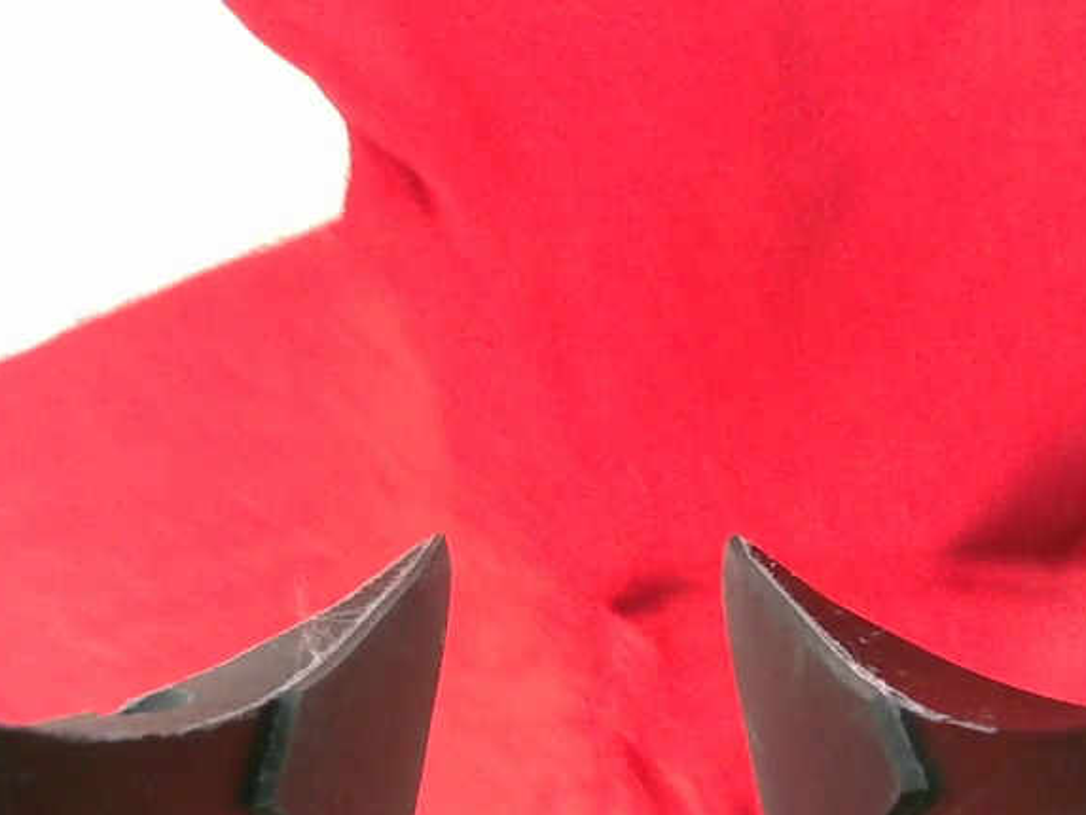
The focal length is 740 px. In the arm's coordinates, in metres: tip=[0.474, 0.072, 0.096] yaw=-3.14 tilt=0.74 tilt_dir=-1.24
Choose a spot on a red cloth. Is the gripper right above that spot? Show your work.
Red cloth: pixel (831, 283)
Going straight down, the gripper lands at: (658, 484)
Offset right in the picture ≈ 0.047 m
Offset up in the picture ≈ 0.057 m
Picture right, in the arm's axes = (cos(yaw), sin(yaw)) = (cos(-3.14), sin(-3.14)) = (-1.000, -0.002)
Picture up, in the arm's axes = (-sin(yaw), cos(yaw)) = (0.002, -1.000)
Move = offset right * picture right + offset up * picture up = 0.047 * (-1.000, -0.002) + 0.057 * (0.002, -1.000) = (-0.047, -0.057) m
Target = tip + move = (0.474, 0.072) + (-0.047, -0.057) = (0.427, 0.015) m
Distance to move = sqrt((-0.047)^2 + (-0.057)^2) = 0.074 m
Lined up (within 0.02 m)? 0.074 >= 0.02, so no
